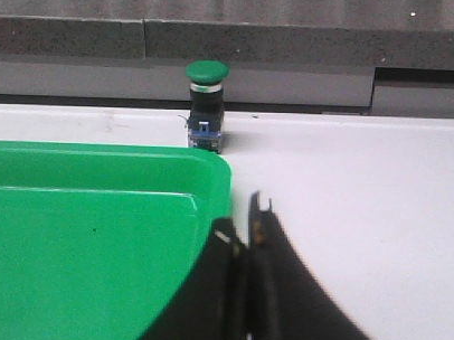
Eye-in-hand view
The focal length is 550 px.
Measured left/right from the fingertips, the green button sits 3.1 centimetres to the left.
